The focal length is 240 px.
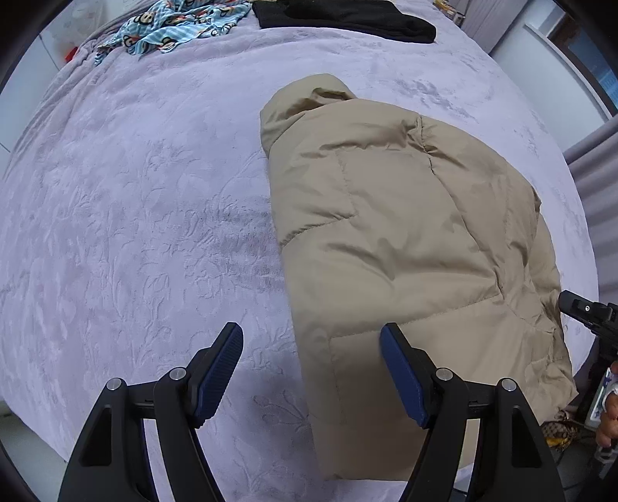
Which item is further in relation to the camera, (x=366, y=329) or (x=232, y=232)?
(x=232, y=232)

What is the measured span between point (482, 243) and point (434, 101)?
0.330m

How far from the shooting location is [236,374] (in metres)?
0.201

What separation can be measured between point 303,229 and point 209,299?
0.407 feet

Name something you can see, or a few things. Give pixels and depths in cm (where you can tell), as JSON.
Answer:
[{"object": "tan puffer jacket", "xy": [406, 231], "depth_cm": 14.9}, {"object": "black garment", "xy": [347, 17]}, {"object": "lilac bed cover", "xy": [135, 212], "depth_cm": 22.7}, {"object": "blue cartoon-print garment", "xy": [174, 27]}]

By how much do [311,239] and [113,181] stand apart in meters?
0.301

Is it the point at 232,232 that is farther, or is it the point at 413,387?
the point at 232,232

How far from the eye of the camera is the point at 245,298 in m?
0.222

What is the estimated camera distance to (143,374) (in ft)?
0.603

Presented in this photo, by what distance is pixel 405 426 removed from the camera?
0.116 m

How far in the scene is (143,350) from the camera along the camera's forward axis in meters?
0.194

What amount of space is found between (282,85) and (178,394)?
0.392m

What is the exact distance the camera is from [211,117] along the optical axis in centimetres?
26.6

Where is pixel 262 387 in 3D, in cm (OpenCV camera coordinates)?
(-4.6, 11.6, 20.0)

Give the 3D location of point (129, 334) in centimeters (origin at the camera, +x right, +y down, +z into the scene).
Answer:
(-19.8, 7.6, 19.5)

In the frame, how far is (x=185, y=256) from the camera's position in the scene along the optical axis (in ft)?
0.736

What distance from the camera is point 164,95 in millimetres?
267

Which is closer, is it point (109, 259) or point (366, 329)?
point (366, 329)
